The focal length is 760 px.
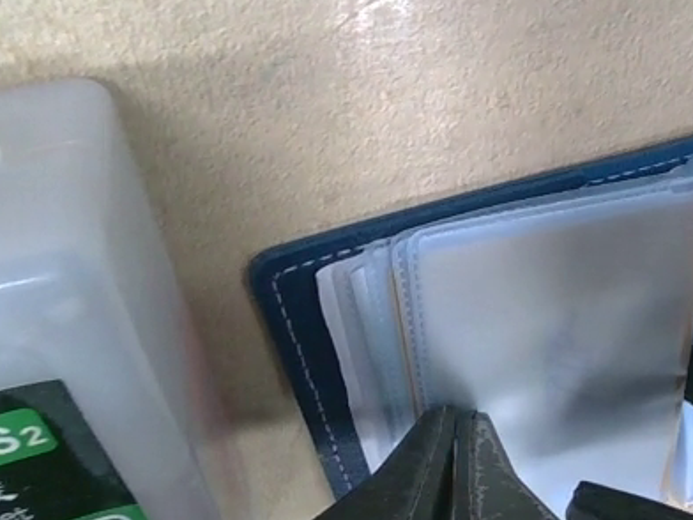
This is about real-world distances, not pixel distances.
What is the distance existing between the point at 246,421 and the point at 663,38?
0.331 feet

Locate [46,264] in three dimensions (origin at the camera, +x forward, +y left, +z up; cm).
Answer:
(7.5, 2.6, -0.1)

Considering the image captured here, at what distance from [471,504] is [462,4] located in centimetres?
6.9

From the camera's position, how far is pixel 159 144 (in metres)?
0.11

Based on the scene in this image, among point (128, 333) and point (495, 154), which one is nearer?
point (128, 333)

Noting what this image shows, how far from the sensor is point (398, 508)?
93mm

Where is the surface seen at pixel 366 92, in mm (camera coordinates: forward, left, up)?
(114, -4, 24)

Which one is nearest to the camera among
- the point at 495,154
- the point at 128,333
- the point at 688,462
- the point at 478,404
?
the point at 128,333

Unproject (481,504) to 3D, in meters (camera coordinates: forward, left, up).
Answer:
(0.092, -0.017, -0.030)

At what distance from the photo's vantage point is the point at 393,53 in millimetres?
111

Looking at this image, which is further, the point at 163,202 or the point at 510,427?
the point at 510,427

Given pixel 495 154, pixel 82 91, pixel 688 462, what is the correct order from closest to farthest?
pixel 82 91 → pixel 495 154 → pixel 688 462

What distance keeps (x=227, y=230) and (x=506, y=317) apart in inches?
2.01

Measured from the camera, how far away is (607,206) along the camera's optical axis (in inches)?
4.97

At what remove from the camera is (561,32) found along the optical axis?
0.371 feet

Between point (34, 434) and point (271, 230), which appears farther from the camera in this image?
point (271, 230)

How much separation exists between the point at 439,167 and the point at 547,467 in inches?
3.03

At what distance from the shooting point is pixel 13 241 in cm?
7.5

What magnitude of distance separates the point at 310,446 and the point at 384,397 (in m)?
0.02

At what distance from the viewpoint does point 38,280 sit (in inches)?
2.92

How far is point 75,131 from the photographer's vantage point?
0.09 meters

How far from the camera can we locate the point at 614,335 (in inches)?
5.59

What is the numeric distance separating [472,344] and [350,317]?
24mm
